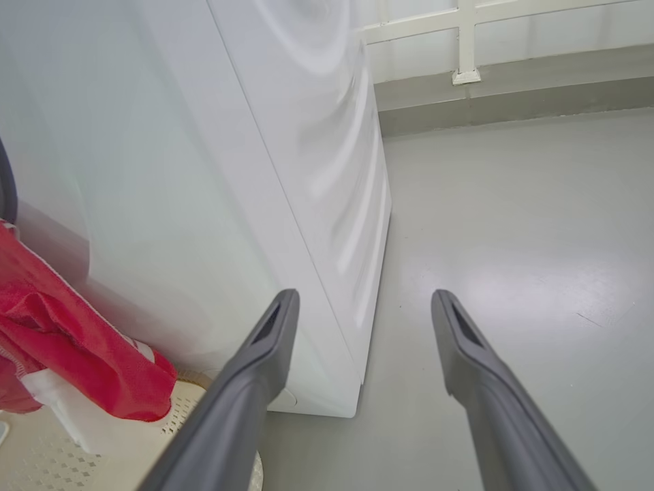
Which has more distance from the camera: the spot at (188, 39) or the basket at (6, 464)?
A) the spot at (188, 39)
B) the basket at (6, 464)
B
Compute the norm of the vector from the basket at (6, 464) to the washer at (190, 170).
A) 0.617 m
B) 0.415 m
B
In terms of depth, which comes first from the camera: the spot at (223, 329) or the washer at (190, 170)?
A) the spot at (223, 329)
B) the washer at (190, 170)
B
How far from the spot at (416, 310) is the floor at (565, 239)?
A) 0.266 m
B) 0.407 m
C) 0.623 m
D) 0.953 m
A
